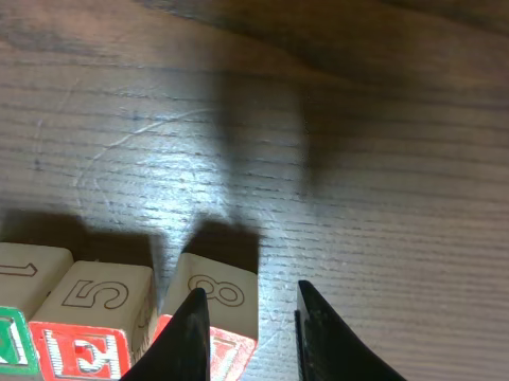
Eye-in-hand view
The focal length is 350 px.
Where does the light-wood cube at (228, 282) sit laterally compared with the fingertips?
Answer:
Left by 0.5 centimetres.
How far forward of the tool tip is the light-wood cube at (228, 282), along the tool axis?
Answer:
2.2 centimetres.
